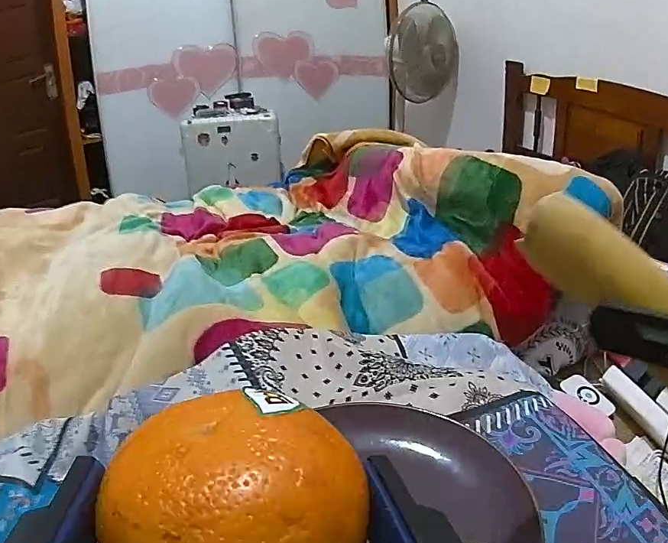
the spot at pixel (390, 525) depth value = 9 centimeters
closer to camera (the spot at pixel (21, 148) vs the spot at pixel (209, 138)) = The spot at pixel (209, 138)
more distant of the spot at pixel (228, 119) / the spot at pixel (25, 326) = The spot at pixel (228, 119)
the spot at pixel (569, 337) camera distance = 68 centimeters
